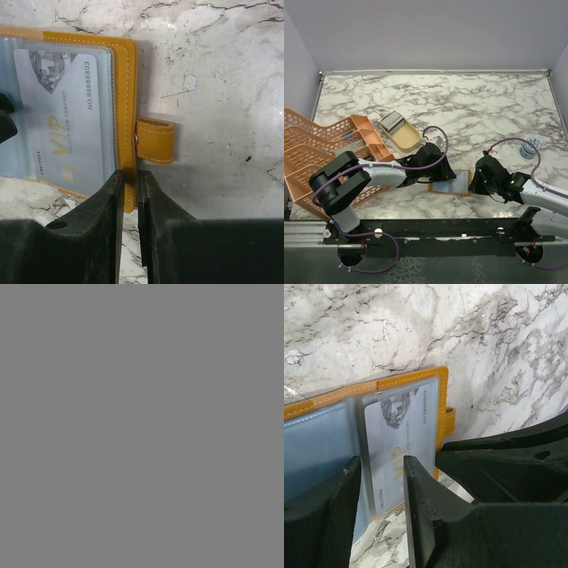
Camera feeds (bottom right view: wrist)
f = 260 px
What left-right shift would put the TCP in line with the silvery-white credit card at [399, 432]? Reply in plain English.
1.0 cm right to line up with the silvery-white credit card at [399, 432].

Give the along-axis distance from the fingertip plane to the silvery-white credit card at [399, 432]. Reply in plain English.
The silvery-white credit card at [399, 432]: 2.3 cm.

